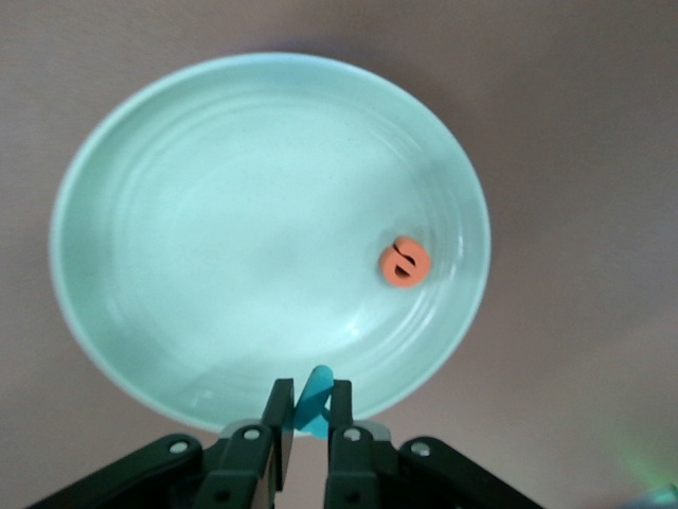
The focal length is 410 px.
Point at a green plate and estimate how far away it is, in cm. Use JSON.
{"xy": [212, 212], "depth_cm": 19.6}
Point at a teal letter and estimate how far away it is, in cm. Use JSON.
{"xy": [314, 398], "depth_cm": 14.8}
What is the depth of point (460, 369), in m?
0.269
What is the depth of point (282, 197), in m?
0.198
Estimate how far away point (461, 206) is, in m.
0.194
